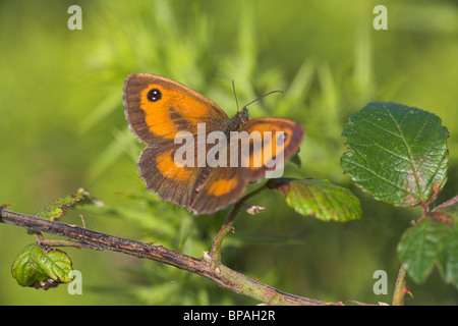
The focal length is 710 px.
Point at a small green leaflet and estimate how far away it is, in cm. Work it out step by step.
Position in the image: (396, 153)
Endpoints: (350, 118), (442, 186)
Apparent span = sqrt((442 - 350)**2 + (186 - 118)**2) = 114 px
True span ~ 2.1 cm
Distance from the camera = focal length * true span / apparent span = 710 * 2.1 / 114 = 13.1 cm
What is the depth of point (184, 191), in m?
0.15
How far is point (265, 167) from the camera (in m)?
0.13
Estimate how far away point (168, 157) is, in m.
0.16
